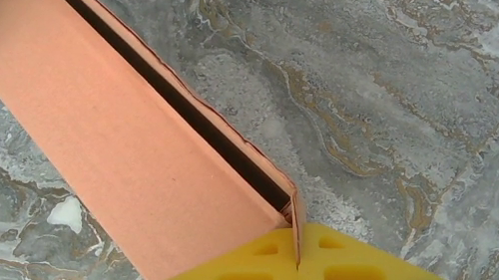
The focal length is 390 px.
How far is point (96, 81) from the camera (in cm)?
12.8
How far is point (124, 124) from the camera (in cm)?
12.2
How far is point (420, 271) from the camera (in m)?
0.069
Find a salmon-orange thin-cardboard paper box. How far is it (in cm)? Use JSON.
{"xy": [173, 182], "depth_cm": 11.4}
